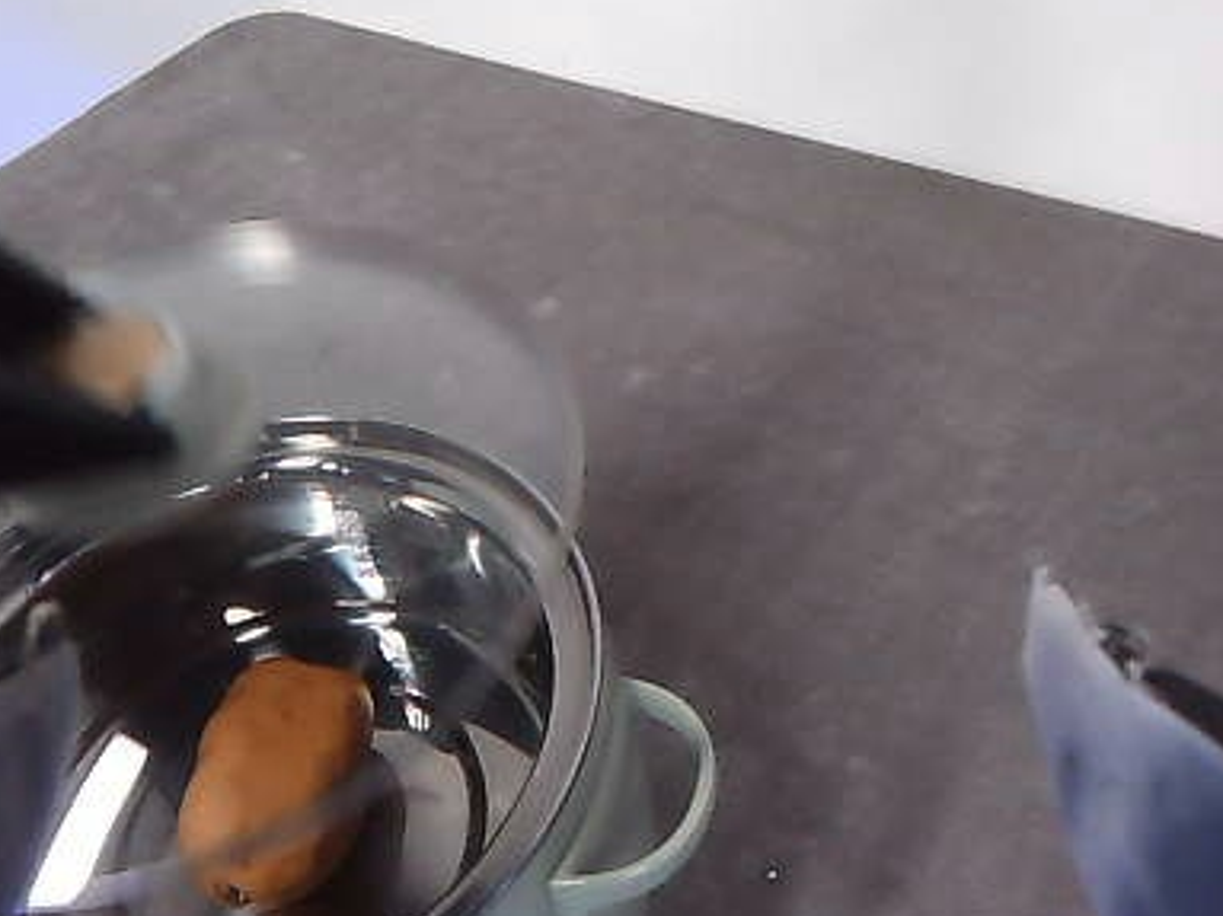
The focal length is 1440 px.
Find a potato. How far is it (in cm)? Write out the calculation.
Position in the image: (292, 726)
Edge pixels: (250, 908), (303, 661)
Apparent size = √((303 − 250)² + (908 − 661)²) = 253 px
Actual size ≈ 8.0 cm
Depth = focal length × actual size ÷ apparent size = 1440 × 8.0 ÷ 253 = 45.5 cm
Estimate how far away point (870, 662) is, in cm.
58.3
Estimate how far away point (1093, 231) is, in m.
0.762
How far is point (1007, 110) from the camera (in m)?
0.780
